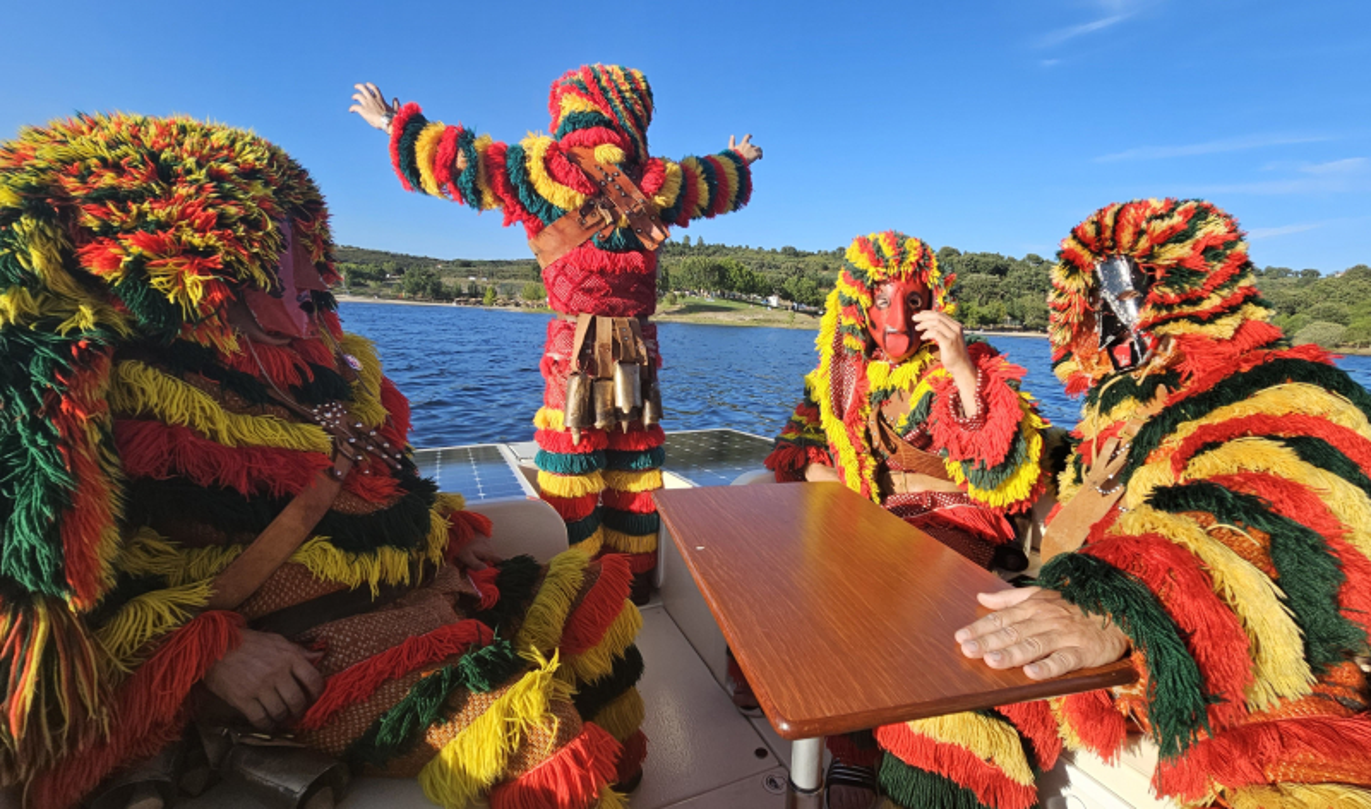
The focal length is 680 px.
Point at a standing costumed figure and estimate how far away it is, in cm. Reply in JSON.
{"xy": [583, 276], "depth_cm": 208.4}
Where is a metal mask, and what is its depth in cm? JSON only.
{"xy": [1123, 312], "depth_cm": 135.1}
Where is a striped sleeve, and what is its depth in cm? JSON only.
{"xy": [703, 187], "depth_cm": 237.4}
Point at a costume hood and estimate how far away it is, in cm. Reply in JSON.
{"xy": [1173, 275], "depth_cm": 127.0}
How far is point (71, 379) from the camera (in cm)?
92.9
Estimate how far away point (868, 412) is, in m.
2.020
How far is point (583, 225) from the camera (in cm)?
207.5
